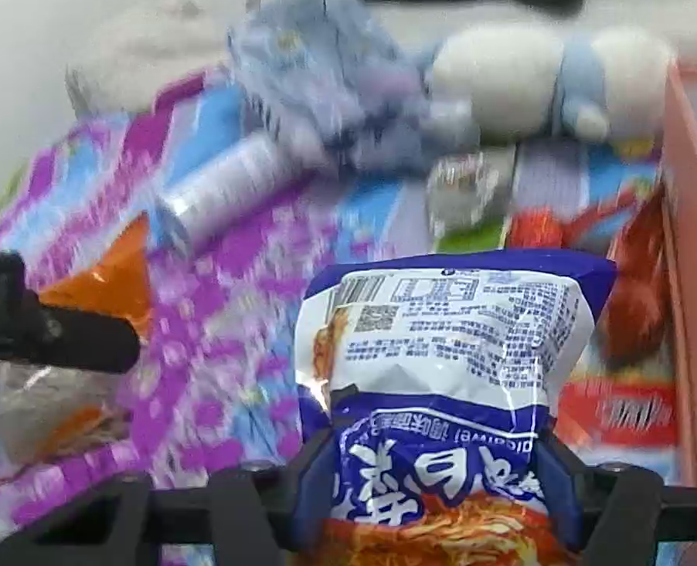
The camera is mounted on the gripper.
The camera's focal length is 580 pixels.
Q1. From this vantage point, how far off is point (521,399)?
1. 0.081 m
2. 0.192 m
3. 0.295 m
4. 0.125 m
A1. 4.

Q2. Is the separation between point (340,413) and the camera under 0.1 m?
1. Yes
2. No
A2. 2.

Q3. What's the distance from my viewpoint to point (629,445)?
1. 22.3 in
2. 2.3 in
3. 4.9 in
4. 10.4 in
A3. 4.

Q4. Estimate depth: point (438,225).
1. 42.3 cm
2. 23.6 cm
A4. 1.

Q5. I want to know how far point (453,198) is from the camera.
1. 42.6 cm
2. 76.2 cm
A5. 1.

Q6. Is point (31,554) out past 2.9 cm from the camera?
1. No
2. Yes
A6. 2.

